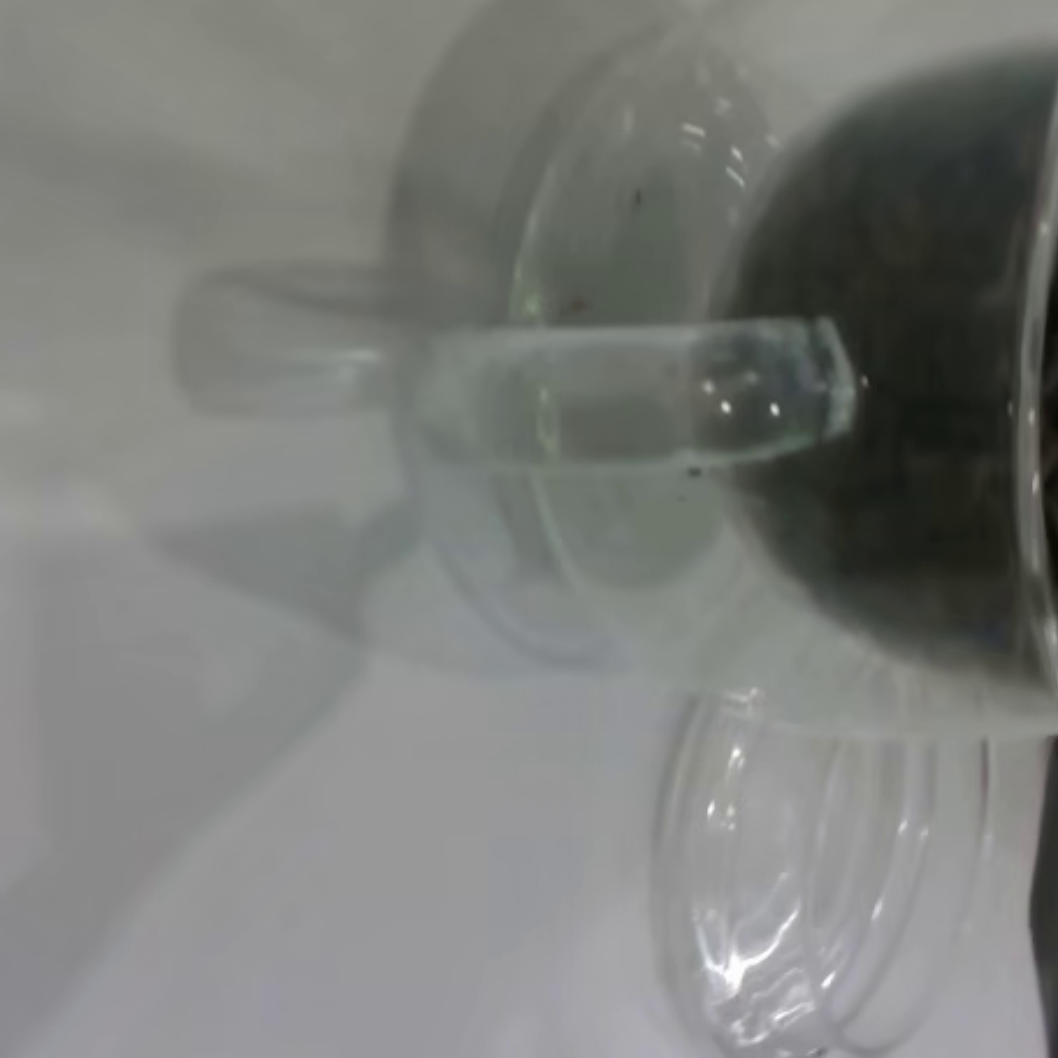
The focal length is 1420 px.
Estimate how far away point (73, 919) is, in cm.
15.6
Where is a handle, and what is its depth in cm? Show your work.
Position in the image: (277, 339)
Opposite edges: (176, 341), (852, 414)
Span in pixels = sqrt((852 - 176)^2 + (414 - 341)^2) = 680 px
Actual span ≈ 7.6 cm
Distance from the camera = focal length * actual span / span in pixels = 1420 * 7.6 / 680 = 15.9 cm
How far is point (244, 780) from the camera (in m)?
0.173
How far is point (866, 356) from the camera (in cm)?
15.8
